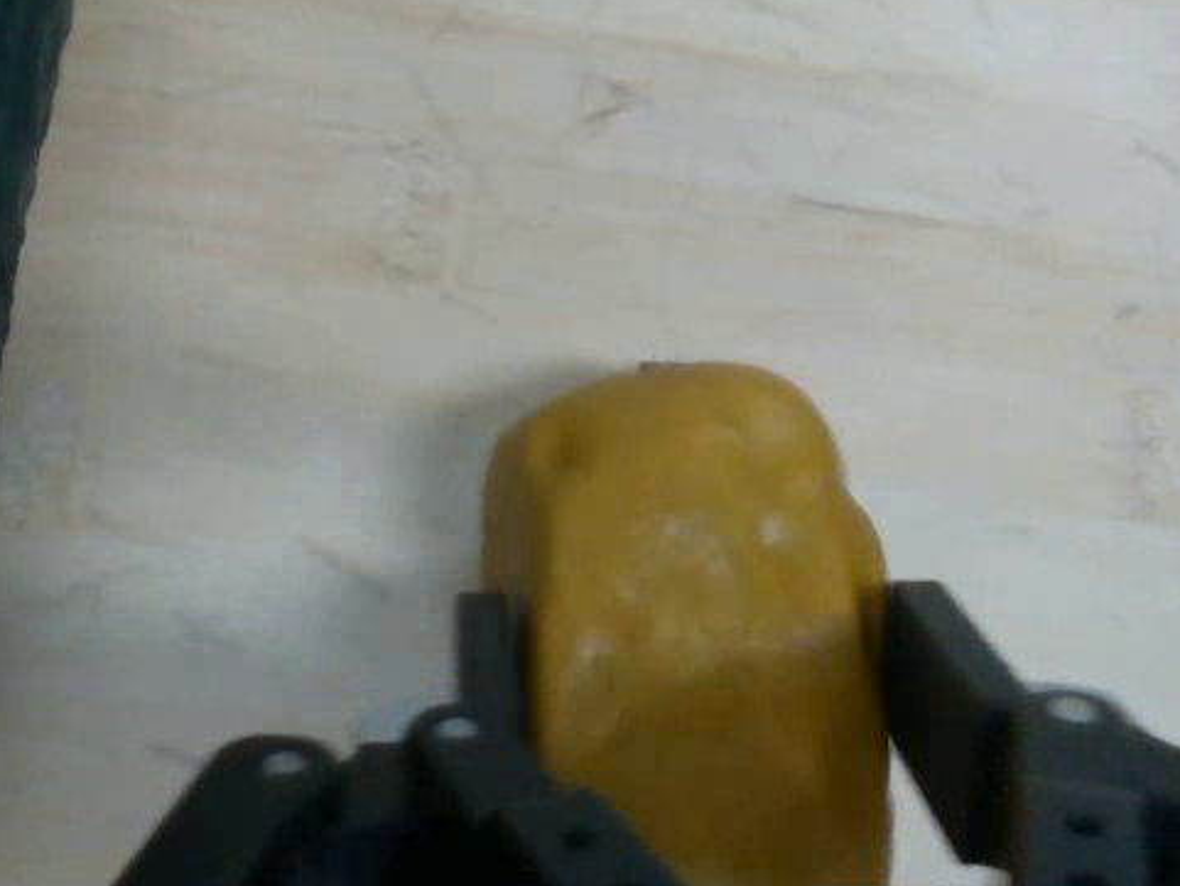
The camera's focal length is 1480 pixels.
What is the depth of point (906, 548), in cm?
25.1
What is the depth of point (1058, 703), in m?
0.15
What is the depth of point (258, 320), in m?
0.24
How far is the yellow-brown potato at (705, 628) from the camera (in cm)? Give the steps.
Actual size ≈ 4.5 cm
Endpoints: (527, 632), (882, 625)
Apparent size = √((882 - 527)² + (632 - 625)²) = 355 px
Distance = focal length · actual size / apparent size = 1480 · 4.5 / 355 = 18.8 cm
